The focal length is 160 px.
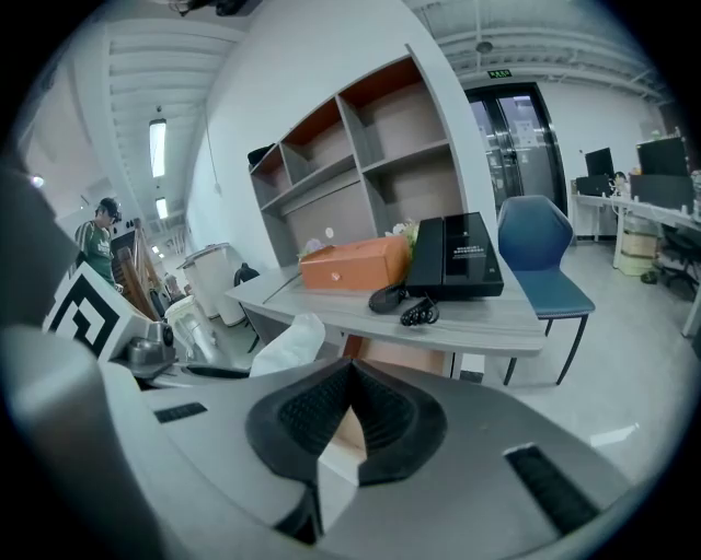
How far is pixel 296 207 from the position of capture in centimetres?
81.3

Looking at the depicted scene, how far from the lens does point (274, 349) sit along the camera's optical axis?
0.14m

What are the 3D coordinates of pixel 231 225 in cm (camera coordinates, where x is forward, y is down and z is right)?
(139.3, -48.1, -119.5)

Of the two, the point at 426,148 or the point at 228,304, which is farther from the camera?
the point at 228,304

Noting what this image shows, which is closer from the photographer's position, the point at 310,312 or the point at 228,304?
the point at 310,312

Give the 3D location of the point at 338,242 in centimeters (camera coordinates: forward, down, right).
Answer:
(76.2, -15.0, -6.2)

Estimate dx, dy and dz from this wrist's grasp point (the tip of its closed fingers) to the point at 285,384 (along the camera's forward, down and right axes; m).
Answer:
(-0.043, -0.003, -0.023)

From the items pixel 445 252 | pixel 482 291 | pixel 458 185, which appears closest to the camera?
pixel 482 291

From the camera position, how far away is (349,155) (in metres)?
0.45

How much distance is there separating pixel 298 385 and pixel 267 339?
0.91 metres

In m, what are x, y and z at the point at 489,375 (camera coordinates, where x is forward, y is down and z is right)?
(0.657, 0.551, 0.741)

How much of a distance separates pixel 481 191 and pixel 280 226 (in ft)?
3.10

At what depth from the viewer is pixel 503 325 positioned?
0.454ft

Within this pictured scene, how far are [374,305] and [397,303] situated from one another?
0.114 ft

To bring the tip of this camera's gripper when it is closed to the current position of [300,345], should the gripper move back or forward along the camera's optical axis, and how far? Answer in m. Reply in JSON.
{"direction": "forward", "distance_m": 0.038}

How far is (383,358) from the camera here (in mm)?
307

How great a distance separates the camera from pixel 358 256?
1.022ft

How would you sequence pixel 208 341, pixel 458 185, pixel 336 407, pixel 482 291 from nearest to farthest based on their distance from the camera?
pixel 336 407, pixel 482 291, pixel 458 185, pixel 208 341

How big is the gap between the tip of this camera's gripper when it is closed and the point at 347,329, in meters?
0.12

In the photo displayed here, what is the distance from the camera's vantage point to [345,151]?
1.846 feet

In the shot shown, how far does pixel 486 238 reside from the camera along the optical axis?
205mm

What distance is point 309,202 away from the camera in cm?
75.7

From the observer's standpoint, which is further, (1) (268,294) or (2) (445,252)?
(1) (268,294)

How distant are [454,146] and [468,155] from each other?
14.5cm

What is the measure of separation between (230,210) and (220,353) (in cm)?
125.0

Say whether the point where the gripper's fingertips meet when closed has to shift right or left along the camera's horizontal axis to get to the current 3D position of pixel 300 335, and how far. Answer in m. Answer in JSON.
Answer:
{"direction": "left", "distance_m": 0.041}

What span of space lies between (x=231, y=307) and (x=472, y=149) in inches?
77.37
